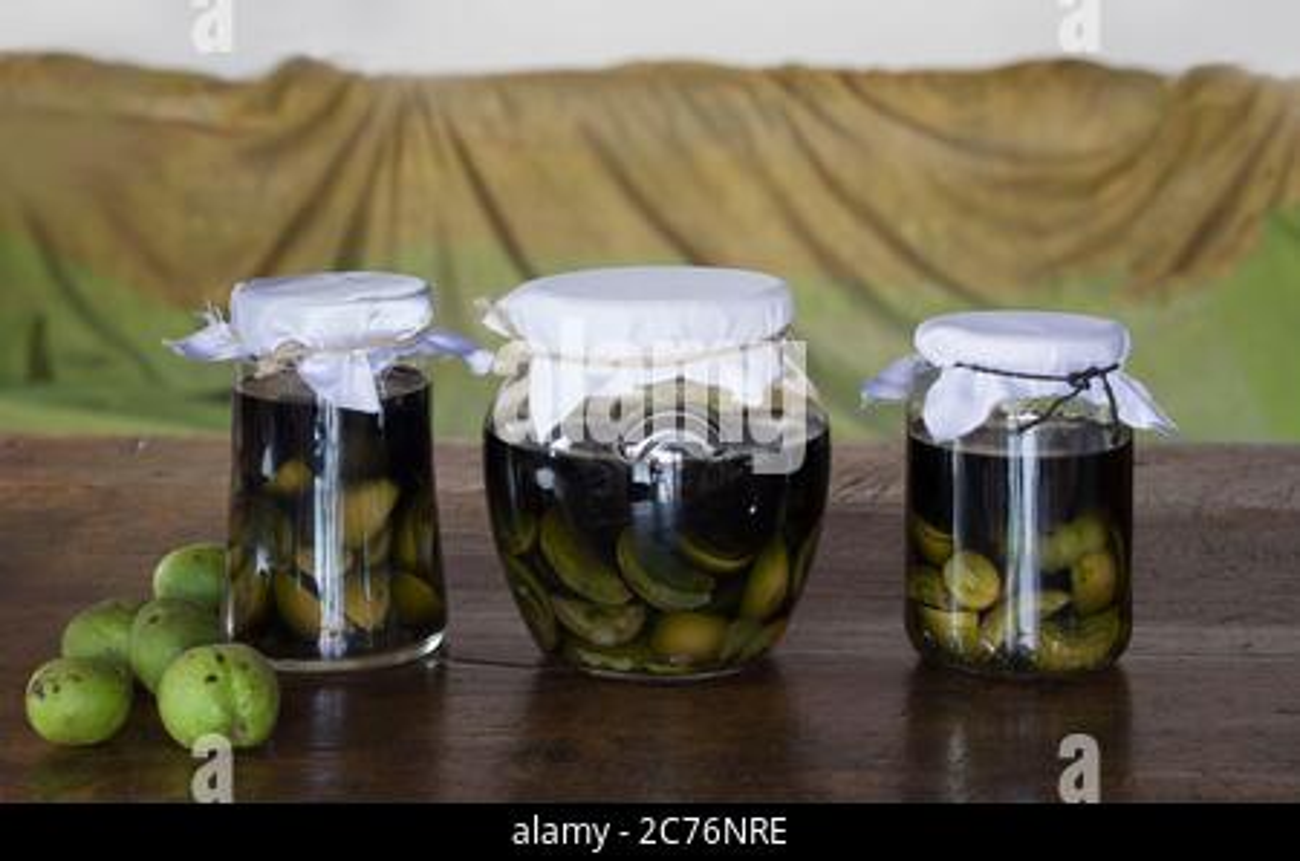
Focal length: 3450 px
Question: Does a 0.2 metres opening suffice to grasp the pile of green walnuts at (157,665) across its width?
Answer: Yep.

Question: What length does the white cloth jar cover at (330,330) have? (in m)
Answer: Around 0.14 metres.

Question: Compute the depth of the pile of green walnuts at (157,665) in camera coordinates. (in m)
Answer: Around 1.45 metres.

